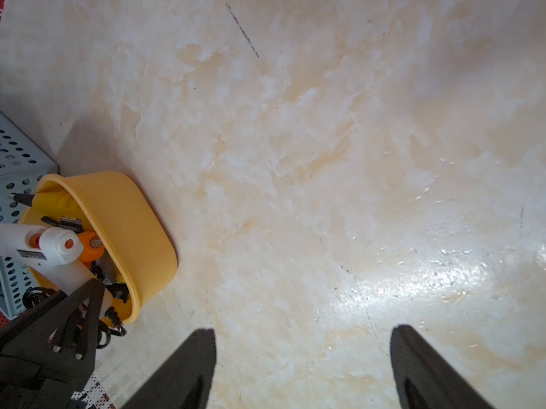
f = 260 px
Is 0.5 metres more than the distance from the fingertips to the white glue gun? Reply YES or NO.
YES

